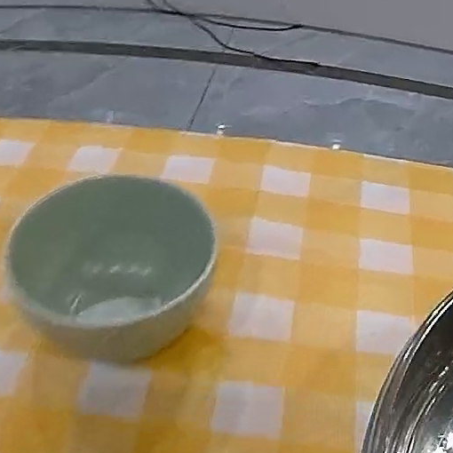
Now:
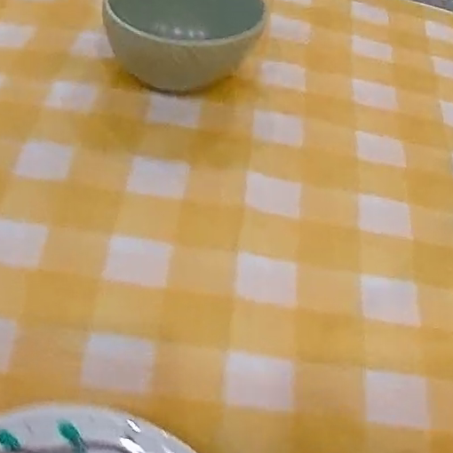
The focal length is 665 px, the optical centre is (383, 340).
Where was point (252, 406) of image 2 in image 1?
out of view
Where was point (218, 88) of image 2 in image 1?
[173, 347]
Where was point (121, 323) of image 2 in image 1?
out of view
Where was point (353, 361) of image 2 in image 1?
out of view
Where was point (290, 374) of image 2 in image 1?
out of view
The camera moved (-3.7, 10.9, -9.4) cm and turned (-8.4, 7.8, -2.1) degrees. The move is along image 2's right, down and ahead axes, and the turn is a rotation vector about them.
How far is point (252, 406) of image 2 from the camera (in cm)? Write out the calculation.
Same point in image 1: out of view, so can't triangulate
Depth ~ 27.8 cm
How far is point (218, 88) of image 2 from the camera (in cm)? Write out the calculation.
Same point in image 1: (173, 347)
Lens distortion: too large to triangulate
Depth ~ 37.5 cm
